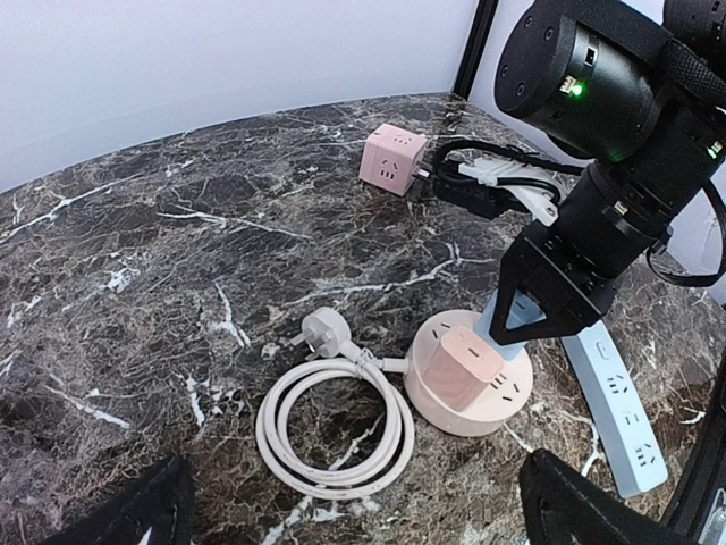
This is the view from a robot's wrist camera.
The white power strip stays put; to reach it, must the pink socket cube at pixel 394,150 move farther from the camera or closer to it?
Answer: closer
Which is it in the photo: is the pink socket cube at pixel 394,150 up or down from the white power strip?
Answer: up
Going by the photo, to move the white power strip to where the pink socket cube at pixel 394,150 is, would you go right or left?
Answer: left
